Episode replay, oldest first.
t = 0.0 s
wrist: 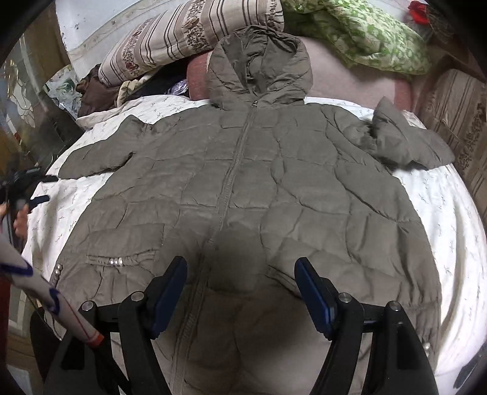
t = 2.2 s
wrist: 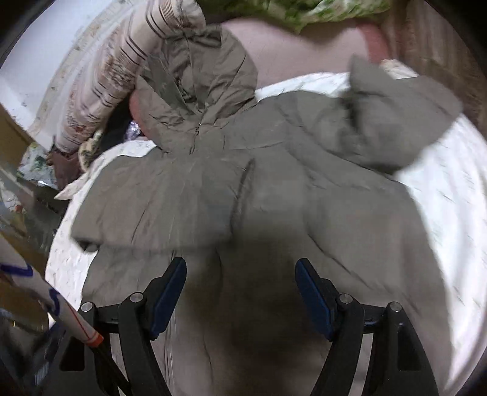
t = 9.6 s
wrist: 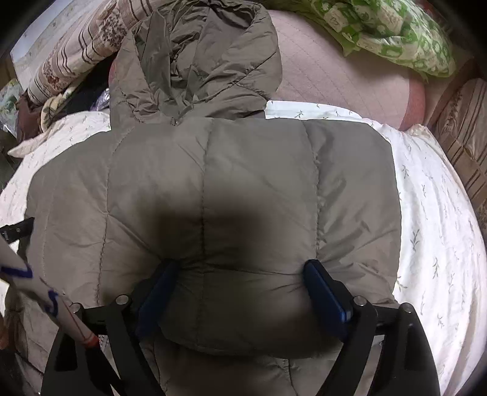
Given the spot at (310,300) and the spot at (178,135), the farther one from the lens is the spot at (178,135).
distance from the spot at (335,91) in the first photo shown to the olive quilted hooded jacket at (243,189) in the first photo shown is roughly 47.5 cm
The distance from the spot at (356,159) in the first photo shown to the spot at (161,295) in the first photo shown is 29.1 cm.
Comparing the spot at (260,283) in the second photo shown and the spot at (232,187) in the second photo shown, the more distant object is the spot at (232,187) in the second photo shown.
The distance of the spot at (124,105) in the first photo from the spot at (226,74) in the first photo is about 48.5 cm.
